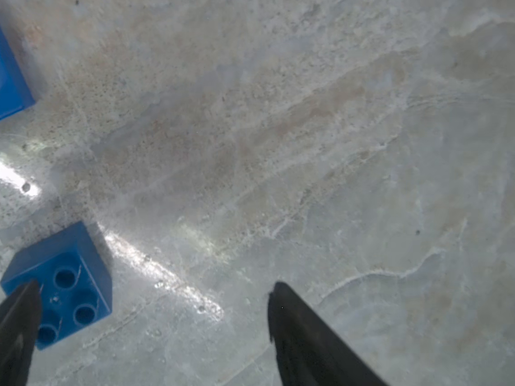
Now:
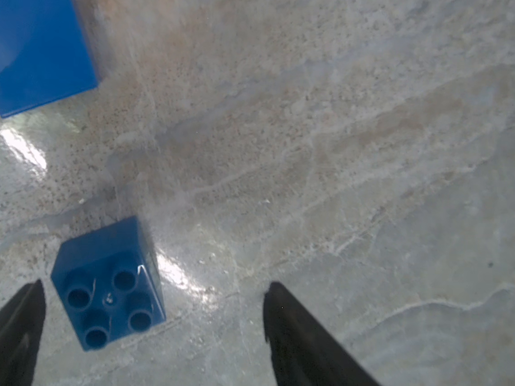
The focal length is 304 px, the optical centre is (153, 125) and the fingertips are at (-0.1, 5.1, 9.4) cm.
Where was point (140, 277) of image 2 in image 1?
[82, 275]
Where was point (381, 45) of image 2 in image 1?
[282, 46]
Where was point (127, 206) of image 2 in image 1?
[72, 213]
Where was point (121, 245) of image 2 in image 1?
[63, 248]
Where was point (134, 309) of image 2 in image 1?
[78, 304]
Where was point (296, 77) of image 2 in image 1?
[211, 82]
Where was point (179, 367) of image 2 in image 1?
[140, 361]
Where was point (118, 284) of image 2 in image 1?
[59, 282]
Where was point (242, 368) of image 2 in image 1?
[201, 355]
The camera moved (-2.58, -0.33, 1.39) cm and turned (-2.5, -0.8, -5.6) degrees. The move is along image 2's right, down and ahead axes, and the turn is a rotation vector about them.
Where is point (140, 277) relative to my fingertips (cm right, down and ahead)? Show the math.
Same point in image 1: (82, 275)
Lens distortion: small
Without the rotation = (82, 275) rotated by (2.5, 0.8, 5.6) degrees = (74, 251)
Parallax in x = 74 - 140 = -66 px
Pixels from centre = 74 - 153 = -79 px
Depth = (focal length × move right - pixels from centre × move ahead) / parallax = (304 × (-2.58) - (-79) × 1.39) / (-66) = (-784.32 - (-109.81)) / (-66) = -674.51 / (-66) = 10.2 cm
Right of the camera ≈ -0.4 cm
Down from the camera ≈ 4.8 cm
Offset = (right, down, depth) - fingertips = (-0.4, 4.8, 10.2) - (-0.1, 5.1, 9.4) = (-0.3, -0.3, 0.8) cm
Between the fingers? maybe
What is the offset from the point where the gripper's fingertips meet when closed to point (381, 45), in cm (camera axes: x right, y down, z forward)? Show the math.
Same point in image 1: (282, 46)
Lens distortion: small
Without the rotation = (282, 46) rotated by (2.5, 0.8, 5.6) degrees = (296, 45)
Parallax in x = 296 - 381 = -85 px
Pixels from centre = 296 - 153 = 143 px
Depth = (focal length × move right - pixels from centre × move ahead) / parallax = (304 × (-2.58) - 143 × 1.39) / (-85) = (-784.32 - 198.77) / (-85) = -983.09 / (-85) = 11.6 cm
Right of the camera ≈ 8.8 cm
Down from the camera ≈ -2.9 cm
Offset = (right, down, depth) - fingertips = (8.8, -2.9, 11.6) - (-0.1, 5.1, 9.4) = (8.9, -8.0, 2.2) cm
Between the fingers? no
